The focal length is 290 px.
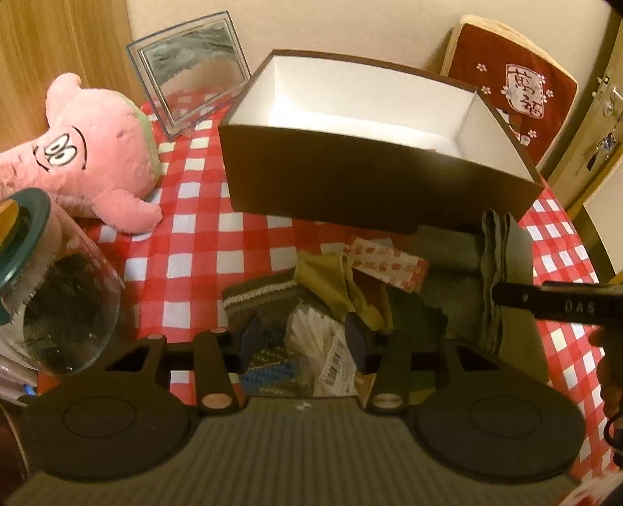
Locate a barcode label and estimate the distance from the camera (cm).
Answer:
(335, 368), 19.1 cm

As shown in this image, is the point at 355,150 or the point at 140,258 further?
the point at 140,258

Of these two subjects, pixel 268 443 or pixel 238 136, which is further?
pixel 238 136

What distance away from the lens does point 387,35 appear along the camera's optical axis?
466mm

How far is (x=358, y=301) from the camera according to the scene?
0.263 m

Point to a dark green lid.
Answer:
[27, 243]

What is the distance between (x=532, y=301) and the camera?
149mm

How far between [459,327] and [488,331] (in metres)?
0.032

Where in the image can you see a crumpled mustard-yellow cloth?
(331, 282)

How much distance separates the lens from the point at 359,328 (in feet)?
0.362

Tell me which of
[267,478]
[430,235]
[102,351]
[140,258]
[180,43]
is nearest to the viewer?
[267,478]

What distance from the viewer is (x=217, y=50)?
0.407 meters

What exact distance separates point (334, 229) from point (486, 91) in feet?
1.188

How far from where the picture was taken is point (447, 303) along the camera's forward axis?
22.1 cm

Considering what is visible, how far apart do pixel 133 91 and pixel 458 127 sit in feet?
2.044

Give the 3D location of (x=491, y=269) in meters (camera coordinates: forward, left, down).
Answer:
(0.226, -0.174, 0.020)

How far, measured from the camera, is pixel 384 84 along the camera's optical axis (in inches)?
15.59

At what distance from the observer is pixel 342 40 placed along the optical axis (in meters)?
0.479

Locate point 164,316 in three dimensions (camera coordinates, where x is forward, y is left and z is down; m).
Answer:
(0.254, 0.134, 0.067)

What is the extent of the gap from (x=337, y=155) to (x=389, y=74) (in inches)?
9.88
